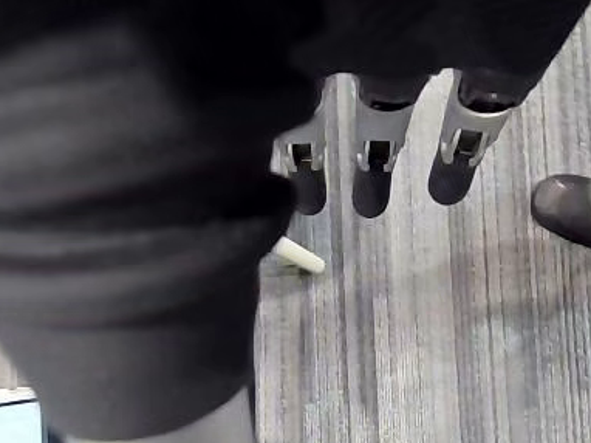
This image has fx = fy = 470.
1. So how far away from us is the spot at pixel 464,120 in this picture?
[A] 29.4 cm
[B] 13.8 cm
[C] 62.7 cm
[B] 13.8 cm
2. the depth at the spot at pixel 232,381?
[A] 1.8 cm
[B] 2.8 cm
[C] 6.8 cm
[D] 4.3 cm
[C] 6.8 cm
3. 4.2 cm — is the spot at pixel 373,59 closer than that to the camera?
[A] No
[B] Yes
[A] No
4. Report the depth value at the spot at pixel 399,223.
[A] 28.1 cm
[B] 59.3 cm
[B] 59.3 cm
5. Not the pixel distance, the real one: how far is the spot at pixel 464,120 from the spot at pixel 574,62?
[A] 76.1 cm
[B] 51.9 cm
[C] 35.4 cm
[B] 51.9 cm
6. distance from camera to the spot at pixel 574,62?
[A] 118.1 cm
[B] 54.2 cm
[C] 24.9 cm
[B] 54.2 cm
